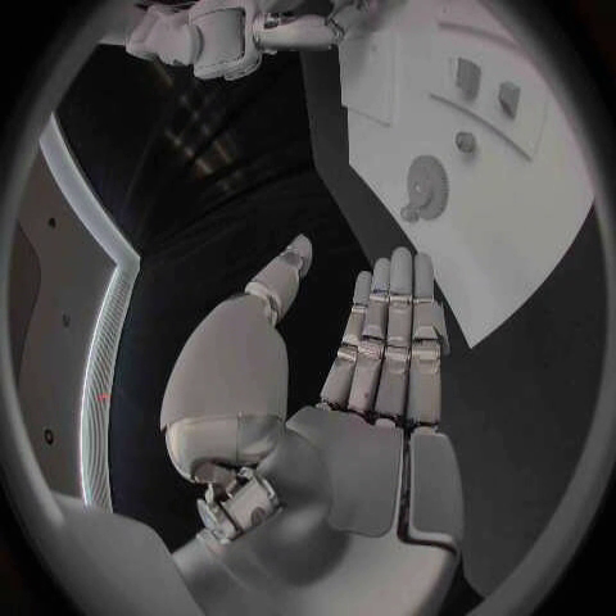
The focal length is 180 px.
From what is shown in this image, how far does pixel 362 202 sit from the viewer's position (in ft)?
1.114

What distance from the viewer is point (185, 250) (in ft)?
3.797

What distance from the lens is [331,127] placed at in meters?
0.317

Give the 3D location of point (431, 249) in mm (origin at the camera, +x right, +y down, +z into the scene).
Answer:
(151, -60, 181)

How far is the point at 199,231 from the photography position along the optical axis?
121.6 centimetres

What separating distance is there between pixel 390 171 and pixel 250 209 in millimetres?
1254

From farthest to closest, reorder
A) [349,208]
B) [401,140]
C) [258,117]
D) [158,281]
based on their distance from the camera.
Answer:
[158,281] → [258,117] → [349,208] → [401,140]

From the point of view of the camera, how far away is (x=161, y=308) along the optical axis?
975 millimetres

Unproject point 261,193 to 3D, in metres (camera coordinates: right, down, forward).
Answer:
(-0.398, -0.770, 1.290)

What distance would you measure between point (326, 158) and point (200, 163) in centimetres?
116.2

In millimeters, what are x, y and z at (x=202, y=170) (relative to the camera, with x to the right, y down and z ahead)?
(-825, -865, 1038)

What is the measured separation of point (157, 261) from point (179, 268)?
348mm

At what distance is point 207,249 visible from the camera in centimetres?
112.5

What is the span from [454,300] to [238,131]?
4.710 ft

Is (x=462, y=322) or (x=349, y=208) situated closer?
(x=462, y=322)

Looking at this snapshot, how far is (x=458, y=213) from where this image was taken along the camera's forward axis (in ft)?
0.395

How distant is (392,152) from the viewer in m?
0.179

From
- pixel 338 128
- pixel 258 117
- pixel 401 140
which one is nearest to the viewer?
pixel 401 140

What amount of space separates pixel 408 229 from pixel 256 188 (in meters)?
1.439

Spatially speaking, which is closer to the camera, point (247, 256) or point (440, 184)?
point (440, 184)

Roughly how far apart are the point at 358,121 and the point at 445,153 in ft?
0.575

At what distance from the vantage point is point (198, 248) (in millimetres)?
1146

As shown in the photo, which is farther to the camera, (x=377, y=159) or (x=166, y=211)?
(x=166, y=211)
